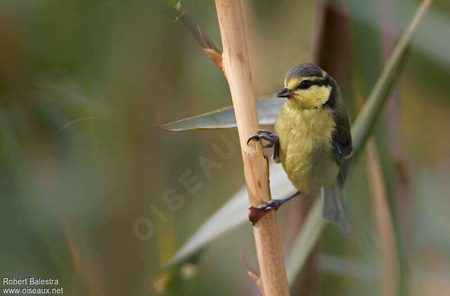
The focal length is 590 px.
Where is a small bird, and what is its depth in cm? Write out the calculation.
Pixel: (313, 140)
Endpoints: (302, 64), (345, 235)
Size in the image = √((345 - 302)² + (235 - 64)²) = 176 px
Real size ≈ 10.2 cm
Distance from the camera = focal length × real size / size in the image = 590 × 10.2 / 176 = 34.2 cm
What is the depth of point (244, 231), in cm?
37.8
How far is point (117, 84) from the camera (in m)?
0.35
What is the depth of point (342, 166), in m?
0.36
